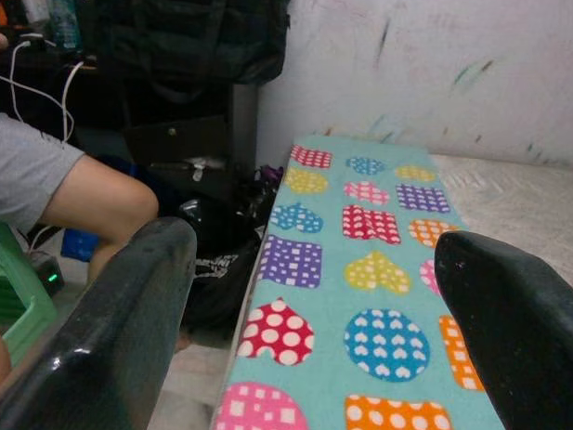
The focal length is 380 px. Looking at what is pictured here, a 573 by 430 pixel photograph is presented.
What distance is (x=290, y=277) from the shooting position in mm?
681

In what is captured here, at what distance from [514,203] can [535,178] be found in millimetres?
263

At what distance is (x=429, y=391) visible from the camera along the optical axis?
1.635ft

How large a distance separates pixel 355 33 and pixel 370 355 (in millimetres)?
1020

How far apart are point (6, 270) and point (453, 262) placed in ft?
2.900

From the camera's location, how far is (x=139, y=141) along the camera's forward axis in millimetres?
1040

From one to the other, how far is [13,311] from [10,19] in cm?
76.9

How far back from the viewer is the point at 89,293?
0.065 m

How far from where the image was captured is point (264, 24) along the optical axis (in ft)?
2.893

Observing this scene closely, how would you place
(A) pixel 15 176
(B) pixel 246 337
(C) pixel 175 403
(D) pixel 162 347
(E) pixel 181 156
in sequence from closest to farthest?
(D) pixel 162 347 < (B) pixel 246 337 < (A) pixel 15 176 < (C) pixel 175 403 < (E) pixel 181 156

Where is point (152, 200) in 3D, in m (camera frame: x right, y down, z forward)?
(-0.272, -0.030, 0.775)

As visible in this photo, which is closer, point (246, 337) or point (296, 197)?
point (246, 337)

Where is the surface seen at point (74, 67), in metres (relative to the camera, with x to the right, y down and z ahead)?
(-0.535, -0.374, 0.966)

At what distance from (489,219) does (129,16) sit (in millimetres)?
996

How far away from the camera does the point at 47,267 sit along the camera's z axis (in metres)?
1.106

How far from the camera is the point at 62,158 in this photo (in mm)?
690

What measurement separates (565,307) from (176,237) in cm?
7.6

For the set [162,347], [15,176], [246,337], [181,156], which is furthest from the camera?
[181,156]

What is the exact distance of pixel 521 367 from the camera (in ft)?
0.218

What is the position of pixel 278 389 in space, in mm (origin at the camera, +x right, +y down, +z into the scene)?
(-11, 225, 484)

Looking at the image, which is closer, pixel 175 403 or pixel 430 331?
pixel 430 331

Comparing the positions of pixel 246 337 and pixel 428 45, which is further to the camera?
pixel 428 45

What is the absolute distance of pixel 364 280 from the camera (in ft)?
2.250
